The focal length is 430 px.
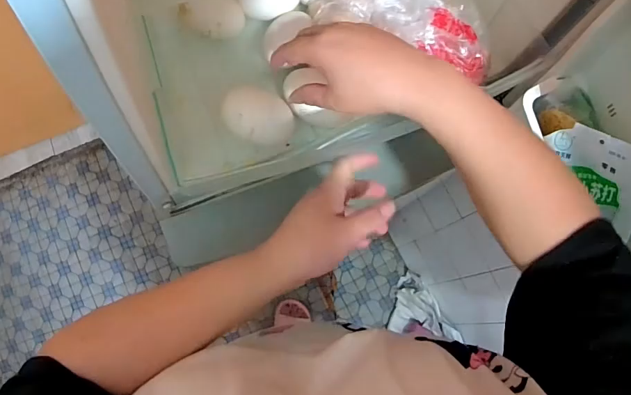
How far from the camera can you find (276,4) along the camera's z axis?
0.47m

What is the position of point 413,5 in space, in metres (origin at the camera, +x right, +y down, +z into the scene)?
(0.119, -0.220, 0.459)

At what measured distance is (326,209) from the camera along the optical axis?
341 millimetres

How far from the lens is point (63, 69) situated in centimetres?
18.2

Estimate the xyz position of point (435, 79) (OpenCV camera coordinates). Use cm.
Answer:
(8.6, -8.1, 28.9)

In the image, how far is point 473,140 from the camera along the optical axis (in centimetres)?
28.9

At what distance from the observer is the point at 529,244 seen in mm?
300

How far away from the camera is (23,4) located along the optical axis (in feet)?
0.43

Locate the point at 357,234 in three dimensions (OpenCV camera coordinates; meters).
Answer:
(0.034, 0.030, 0.345)

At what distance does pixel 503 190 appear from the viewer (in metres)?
0.29

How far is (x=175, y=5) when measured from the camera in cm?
45.1

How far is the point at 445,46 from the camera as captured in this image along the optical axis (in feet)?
1.50
